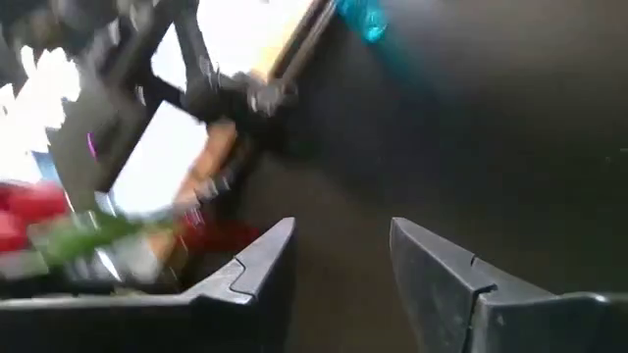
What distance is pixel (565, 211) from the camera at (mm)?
~318 millimetres

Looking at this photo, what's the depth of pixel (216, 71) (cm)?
~52.3 centimetres

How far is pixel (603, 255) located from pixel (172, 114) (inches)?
~34.9 inches

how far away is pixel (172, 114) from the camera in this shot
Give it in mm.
~839 millimetres

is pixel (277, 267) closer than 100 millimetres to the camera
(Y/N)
Y

